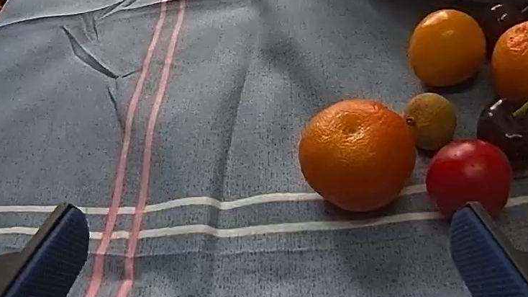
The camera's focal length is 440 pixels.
Query: Sweeping sideways from the photo's centre, which direction gets you to the fruit seen at [354, 150] before you hit the edge, left or right?
A. left B. right
Result: B
Query: If the arm picks up the red cherry tomato seen at [471, 169] and sets it down on the fruit seen at [354, 150], is its sideways motion in the image rightward?
A. yes B. no
Result: B
Query: Suppose the image is mirrored so that its left and right trade places. Is the red cherry tomato seen at [471, 169] then on the right or left side?
A. right B. left
Result: B
